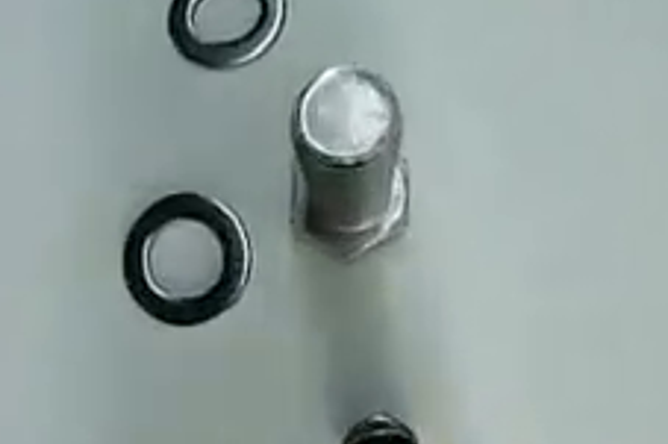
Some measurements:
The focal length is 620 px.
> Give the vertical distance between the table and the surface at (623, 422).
About 0.000 metres.
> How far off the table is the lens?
About 0.163 metres.
